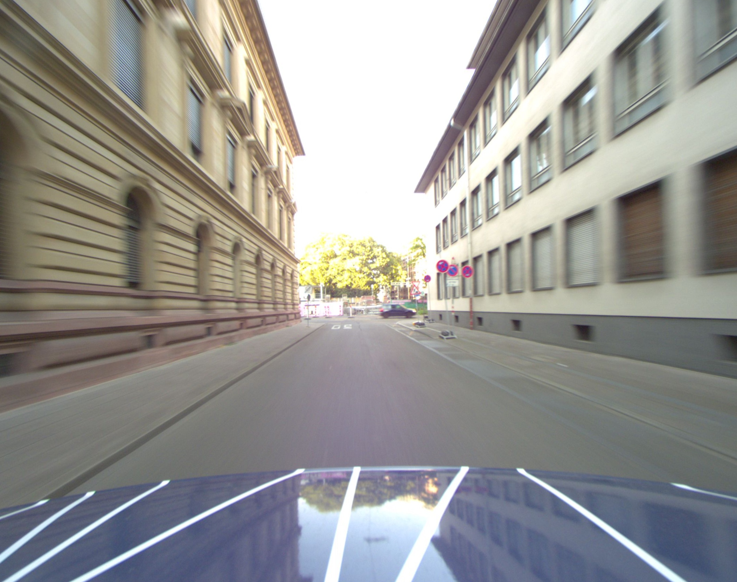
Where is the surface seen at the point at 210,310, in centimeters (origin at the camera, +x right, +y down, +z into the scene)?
(-581, 73, 1146)

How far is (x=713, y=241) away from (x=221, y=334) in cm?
1317

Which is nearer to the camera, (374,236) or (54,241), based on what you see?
(54,241)

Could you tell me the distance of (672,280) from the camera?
6.44m

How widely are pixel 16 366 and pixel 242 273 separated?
34.6ft

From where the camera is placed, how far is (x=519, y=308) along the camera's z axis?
12308 millimetres

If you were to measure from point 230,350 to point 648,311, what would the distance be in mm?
11854

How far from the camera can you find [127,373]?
6602mm

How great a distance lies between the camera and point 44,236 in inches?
204

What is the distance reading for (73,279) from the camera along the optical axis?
18.8 ft

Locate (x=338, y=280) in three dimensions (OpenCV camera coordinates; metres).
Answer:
(-6.82, -2.10, 70.83)

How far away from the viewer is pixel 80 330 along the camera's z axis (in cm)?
552

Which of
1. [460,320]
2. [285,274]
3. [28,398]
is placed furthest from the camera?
[285,274]

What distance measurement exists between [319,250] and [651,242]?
6773 cm

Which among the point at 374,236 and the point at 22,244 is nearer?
the point at 22,244

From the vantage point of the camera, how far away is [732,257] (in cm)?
563

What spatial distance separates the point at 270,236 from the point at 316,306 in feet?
100

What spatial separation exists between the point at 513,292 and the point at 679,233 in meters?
6.78

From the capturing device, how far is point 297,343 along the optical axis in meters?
14.2

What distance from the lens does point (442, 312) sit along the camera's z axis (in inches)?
901

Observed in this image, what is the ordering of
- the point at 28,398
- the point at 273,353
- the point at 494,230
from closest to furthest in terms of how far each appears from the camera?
the point at 28,398, the point at 273,353, the point at 494,230

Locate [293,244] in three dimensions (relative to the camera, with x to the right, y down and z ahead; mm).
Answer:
(-6727, -4109, 28463)

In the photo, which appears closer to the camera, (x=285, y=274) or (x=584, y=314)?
(x=584, y=314)
